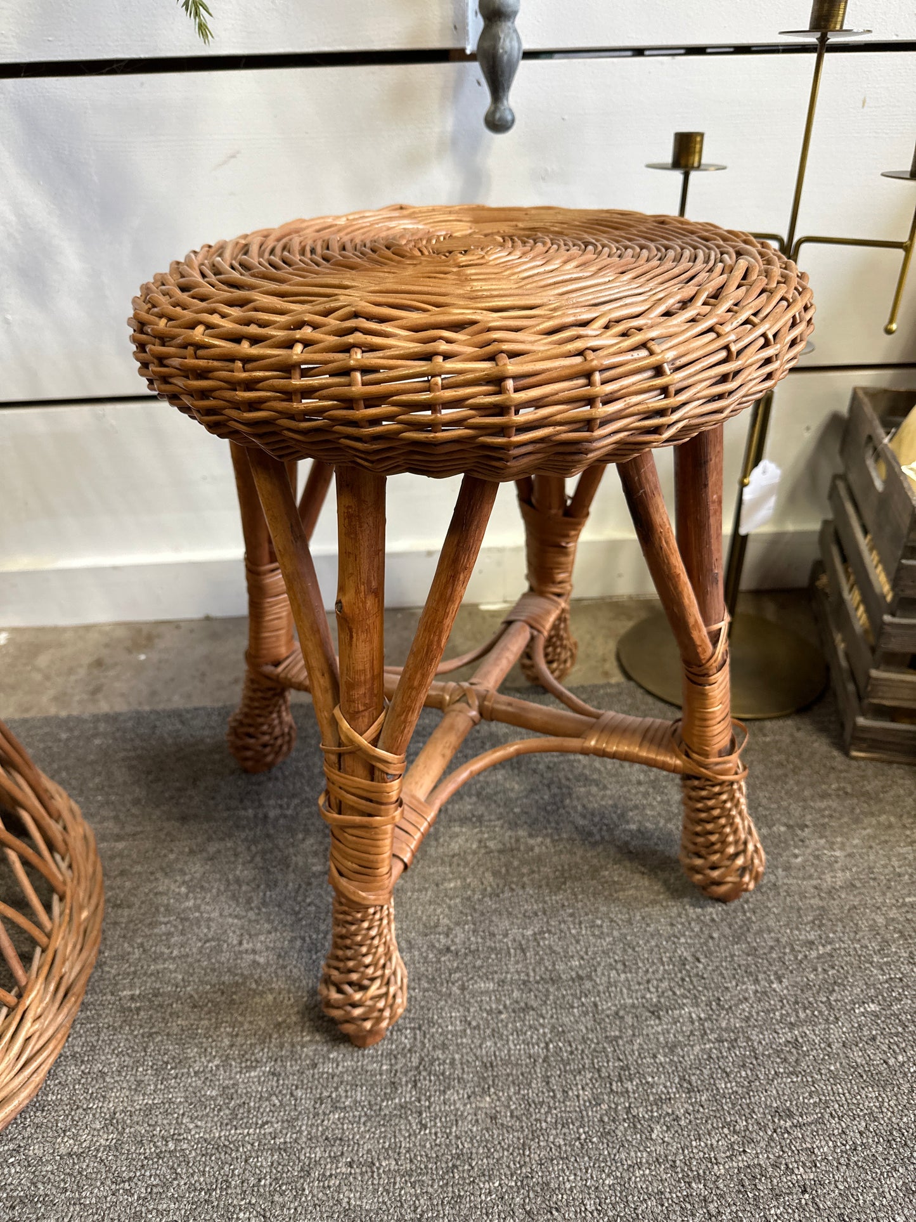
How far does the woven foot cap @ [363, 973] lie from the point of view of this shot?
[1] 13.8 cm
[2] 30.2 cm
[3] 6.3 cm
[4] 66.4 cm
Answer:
4
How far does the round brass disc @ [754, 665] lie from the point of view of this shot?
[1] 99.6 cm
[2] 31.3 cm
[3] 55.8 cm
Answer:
1
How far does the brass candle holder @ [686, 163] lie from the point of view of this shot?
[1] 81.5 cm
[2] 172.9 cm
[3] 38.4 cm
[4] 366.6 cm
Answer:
1
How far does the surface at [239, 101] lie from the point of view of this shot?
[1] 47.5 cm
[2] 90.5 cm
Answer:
2
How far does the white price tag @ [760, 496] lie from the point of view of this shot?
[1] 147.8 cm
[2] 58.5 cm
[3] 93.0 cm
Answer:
3
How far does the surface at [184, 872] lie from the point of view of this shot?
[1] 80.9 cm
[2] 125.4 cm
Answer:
1
